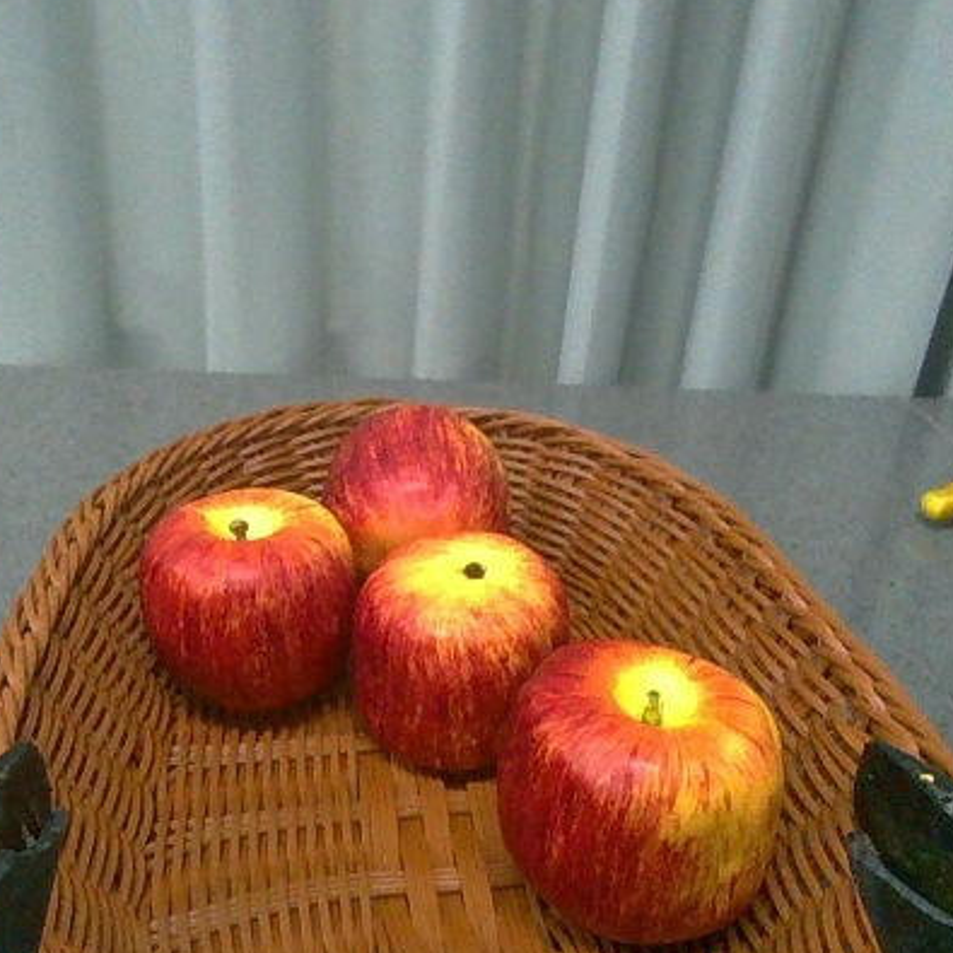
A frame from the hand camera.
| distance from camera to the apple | 21.3 cm. |
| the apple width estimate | 6.7 cm. |
